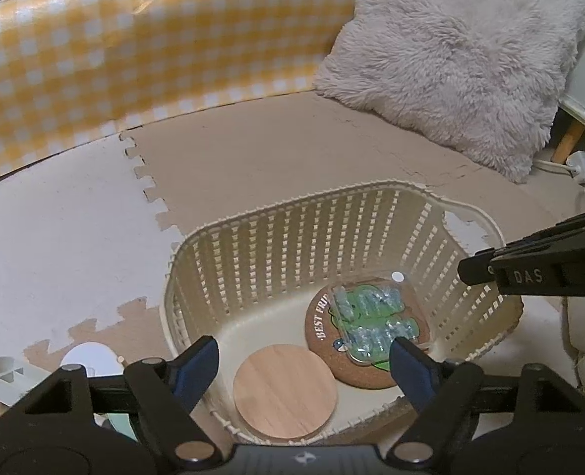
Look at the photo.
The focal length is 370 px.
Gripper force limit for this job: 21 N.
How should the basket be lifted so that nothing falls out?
Keep it level
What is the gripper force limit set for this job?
The gripper force limit is 21 N.
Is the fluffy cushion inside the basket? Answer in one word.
No
Need depth of the cream slatted basket at (256, 243) from the camera. Use inches. Just the number.
9.3
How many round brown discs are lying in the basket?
Two discs
